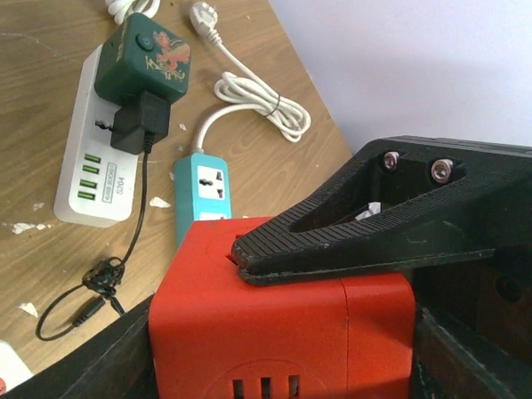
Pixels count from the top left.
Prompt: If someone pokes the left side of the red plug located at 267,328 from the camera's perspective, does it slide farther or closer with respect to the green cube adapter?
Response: Farther.

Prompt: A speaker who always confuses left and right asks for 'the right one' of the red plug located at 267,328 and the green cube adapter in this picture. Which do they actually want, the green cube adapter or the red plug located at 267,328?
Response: The green cube adapter.

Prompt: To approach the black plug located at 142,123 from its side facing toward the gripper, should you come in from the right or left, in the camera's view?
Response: Right.

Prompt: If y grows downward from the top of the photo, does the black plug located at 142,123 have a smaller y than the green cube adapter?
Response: No.

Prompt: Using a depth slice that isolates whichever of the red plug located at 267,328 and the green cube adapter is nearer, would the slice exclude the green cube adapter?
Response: Yes.

